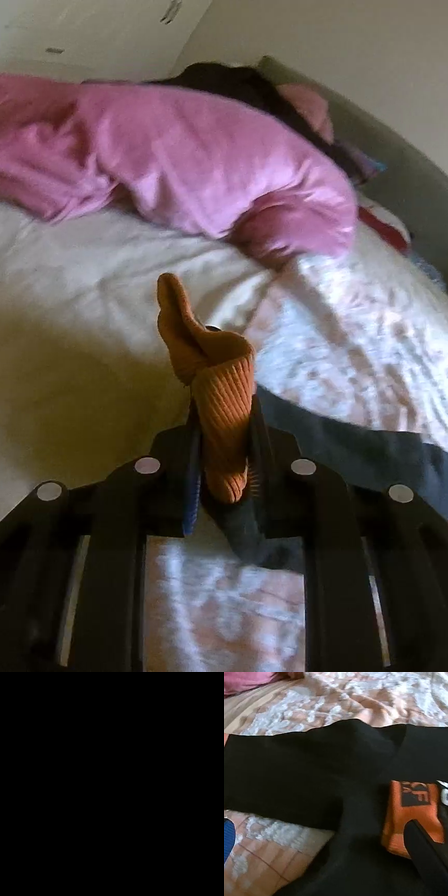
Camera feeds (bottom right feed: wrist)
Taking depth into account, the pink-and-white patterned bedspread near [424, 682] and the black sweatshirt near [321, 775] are thirty-two centimetres apart.
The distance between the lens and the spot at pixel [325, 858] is seventeen centimetres.
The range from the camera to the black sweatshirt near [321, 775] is twenty-four centimetres.
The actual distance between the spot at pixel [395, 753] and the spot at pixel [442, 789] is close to seven centimetres.
